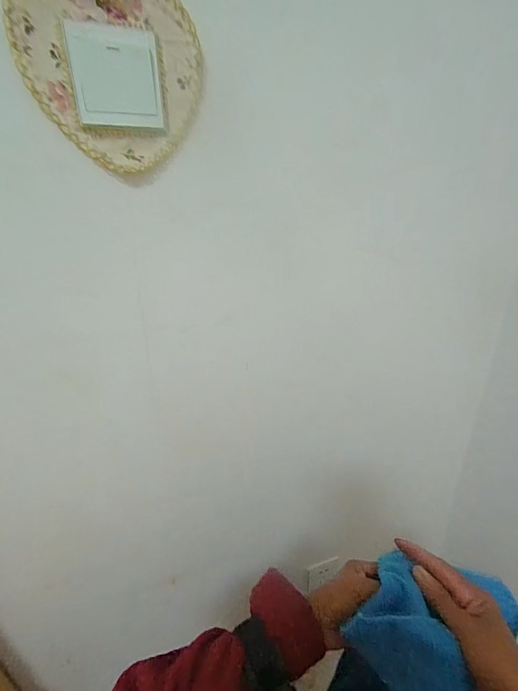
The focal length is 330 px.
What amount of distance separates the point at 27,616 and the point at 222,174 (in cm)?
93.1

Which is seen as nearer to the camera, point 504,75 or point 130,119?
point 130,119

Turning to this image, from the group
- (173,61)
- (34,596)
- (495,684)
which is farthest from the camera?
(34,596)

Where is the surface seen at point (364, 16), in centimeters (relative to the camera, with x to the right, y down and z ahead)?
(18.1, -56.5, 56.1)

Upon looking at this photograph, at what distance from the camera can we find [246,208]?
77.9 centimetres

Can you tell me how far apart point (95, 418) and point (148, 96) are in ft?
1.906

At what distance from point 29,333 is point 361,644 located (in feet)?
2.214

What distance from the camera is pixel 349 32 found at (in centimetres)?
58.4

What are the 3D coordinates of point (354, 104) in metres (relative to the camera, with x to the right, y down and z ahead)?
(0.190, -0.475, 0.646)

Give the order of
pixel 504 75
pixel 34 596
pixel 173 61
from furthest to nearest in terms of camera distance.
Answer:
pixel 34 596
pixel 504 75
pixel 173 61

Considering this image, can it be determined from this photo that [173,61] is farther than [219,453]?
No

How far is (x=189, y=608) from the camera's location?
0.677 metres

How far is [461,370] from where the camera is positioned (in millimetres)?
773

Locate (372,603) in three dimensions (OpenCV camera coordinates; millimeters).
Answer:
(113, 256, 324)

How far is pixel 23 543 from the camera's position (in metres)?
0.564

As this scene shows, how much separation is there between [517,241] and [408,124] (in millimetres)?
310

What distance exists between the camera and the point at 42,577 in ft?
1.898

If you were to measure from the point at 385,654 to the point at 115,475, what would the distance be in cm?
57.5

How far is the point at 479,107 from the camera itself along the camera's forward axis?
57.0 cm

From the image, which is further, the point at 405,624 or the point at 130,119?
the point at 130,119

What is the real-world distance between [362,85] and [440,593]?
808 millimetres

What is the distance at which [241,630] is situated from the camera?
13.45 inches

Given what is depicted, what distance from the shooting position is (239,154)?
70.6 centimetres
